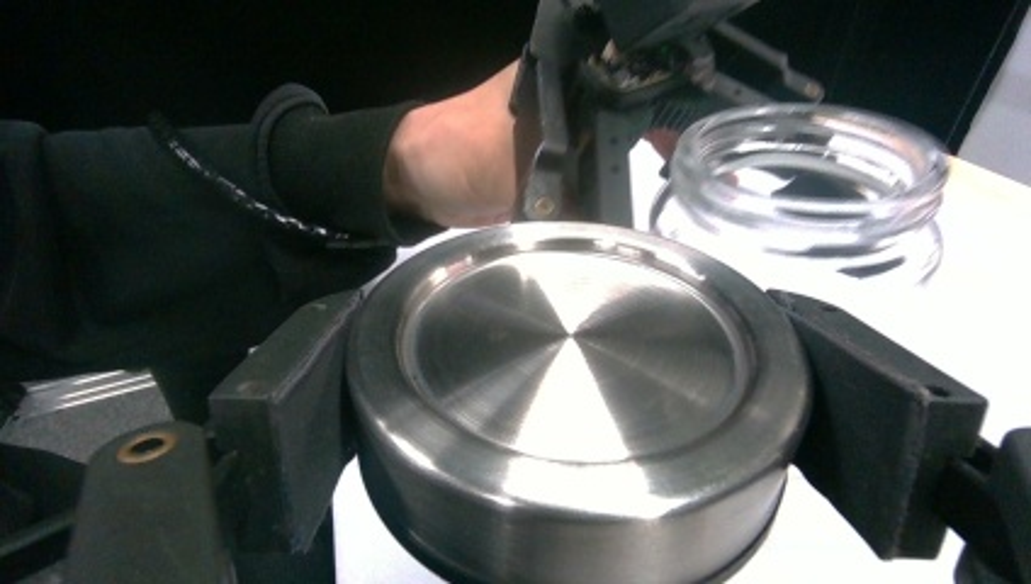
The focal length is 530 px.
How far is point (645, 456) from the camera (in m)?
0.066
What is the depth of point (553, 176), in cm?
14.4
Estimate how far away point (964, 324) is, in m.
0.311
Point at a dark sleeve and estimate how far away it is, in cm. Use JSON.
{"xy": [151, 278], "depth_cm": 27.7}
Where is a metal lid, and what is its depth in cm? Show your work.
Pixel: (577, 373)
Opposite edges: (351, 378), (805, 388)
Size in the image = √((805 − 351)² + (388 − 378)²) = 454 px
True size ≈ 6.4 cm
Depth = focal length × true size / size in the image = 530 × 6.4 / 454 = 7.5 cm
